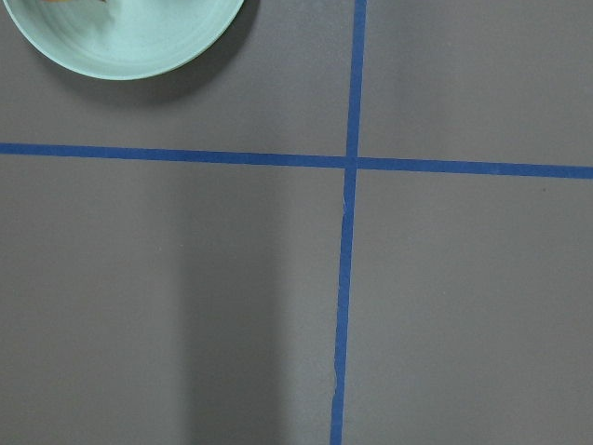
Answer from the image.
- If I drew a straight line from point [578, 392] to point [286, 286], how long would it be?
A. 15.8 centimetres
B. 27.2 centimetres
- B.
- Find the depth of point [402, 35].
A. 24.5 centimetres
B. 56.8 centimetres
C. 86.5 centimetres
D. 37.3 centimetres
- D.
- What's the length of the vector from point [245, 17] to point [147, 417]?
A. 37.6 centimetres
B. 68.0 centimetres
C. 122.8 centimetres
D. 20.8 centimetres
- A.
- what depth is point [8, 249] at
A. 155.1 centimetres
B. 40.3 centimetres
C. 20.6 centimetres
D. 79.1 centimetres
- B.
- What is the depth value of point [578, 392]?
A. 80.1 centimetres
B. 171.9 centimetres
C. 37.4 centimetres
- C.
- How far away from the viewer does point [530, 290] sit?
A. 70.3 centimetres
B. 37.4 centimetres
- B.
- Point [147, 417] — depth?
A. 40.0 centimetres
B. 87.2 centimetres
C. 18.3 centimetres
- A.
